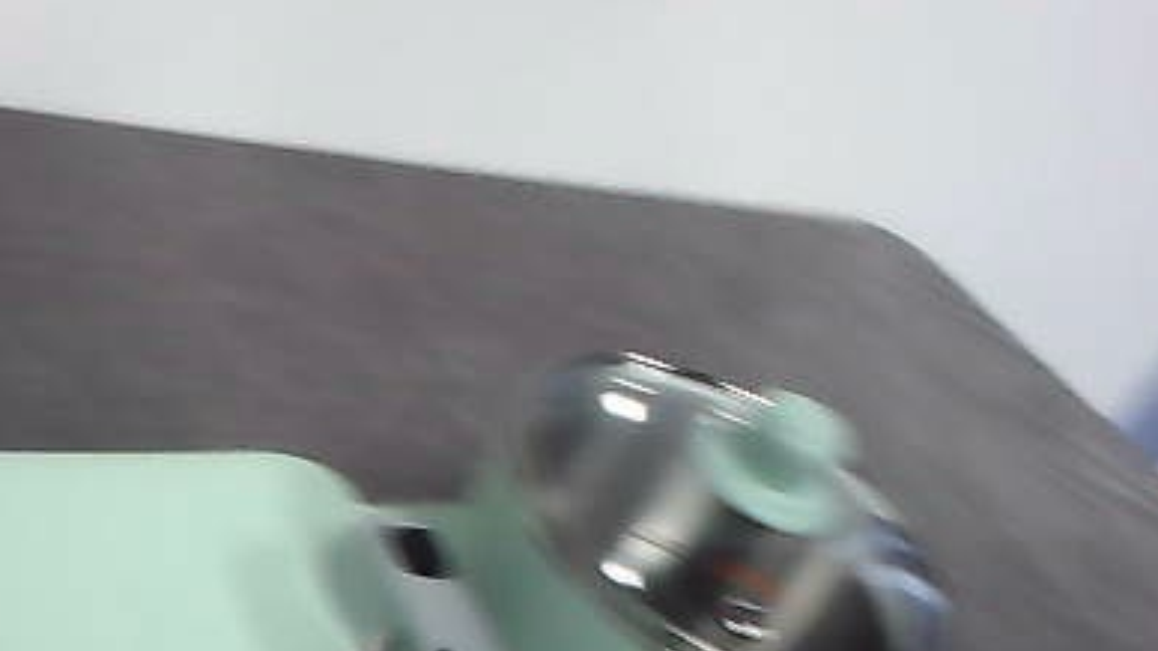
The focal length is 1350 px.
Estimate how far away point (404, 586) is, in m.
0.384
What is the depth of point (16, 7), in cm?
73.0
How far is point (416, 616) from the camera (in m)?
0.378
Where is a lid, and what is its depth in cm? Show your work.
Location: (699, 500)
Opposite edges: (532, 395), (932, 650)
Size in the image = √((932 − 532)² + (650 − 395)²) = 474 px
Physical size ≈ 14.9 cm
Depth = focal length × physical size / size in the image = 1350 × 14.9 / 474 = 42.4 cm
